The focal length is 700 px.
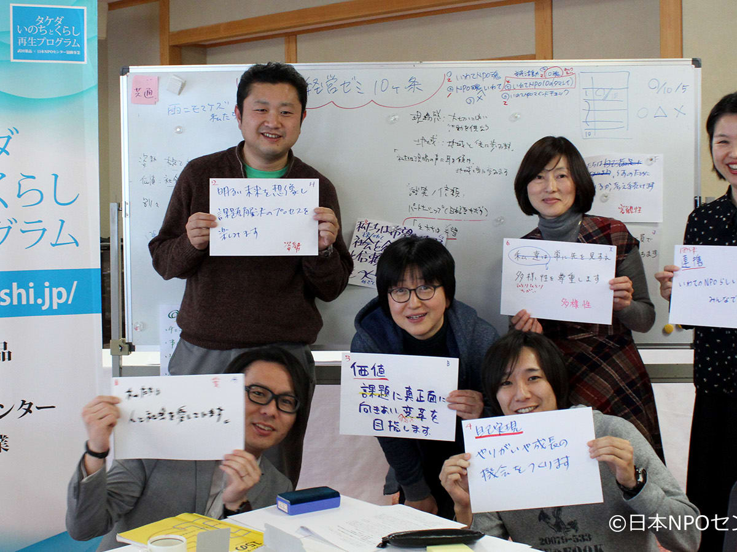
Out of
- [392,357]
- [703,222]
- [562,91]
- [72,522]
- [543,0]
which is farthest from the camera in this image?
[543,0]

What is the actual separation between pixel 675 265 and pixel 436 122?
3.44 ft

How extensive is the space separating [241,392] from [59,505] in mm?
1328

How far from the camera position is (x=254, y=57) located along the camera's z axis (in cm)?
565

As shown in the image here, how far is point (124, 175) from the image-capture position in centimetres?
272

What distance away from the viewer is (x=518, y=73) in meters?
2.74

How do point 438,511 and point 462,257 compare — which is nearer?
point 438,511

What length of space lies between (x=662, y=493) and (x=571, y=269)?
87cm

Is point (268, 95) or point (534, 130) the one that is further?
point (534, 130)

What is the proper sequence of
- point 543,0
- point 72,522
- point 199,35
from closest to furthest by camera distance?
point 72,522 → point 543,0 → point 199,35

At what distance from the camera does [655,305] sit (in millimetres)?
2784

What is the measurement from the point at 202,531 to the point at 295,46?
4.88m

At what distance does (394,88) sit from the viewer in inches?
108

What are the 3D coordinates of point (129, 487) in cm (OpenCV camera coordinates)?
(-54, 48, 155)

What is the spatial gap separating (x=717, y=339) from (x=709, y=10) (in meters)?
2.59

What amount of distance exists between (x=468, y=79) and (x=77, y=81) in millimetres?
1448

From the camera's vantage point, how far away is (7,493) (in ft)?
7.50

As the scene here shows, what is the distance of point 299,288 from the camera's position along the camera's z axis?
232 cm

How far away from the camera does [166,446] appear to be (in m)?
1.47

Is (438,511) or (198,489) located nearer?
(198,489)

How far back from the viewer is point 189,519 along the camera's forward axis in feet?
4.17

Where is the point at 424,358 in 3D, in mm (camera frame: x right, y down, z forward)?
(147, 219, 1863)

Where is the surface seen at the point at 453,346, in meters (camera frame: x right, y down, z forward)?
(0.25, 0.21, 2.09)
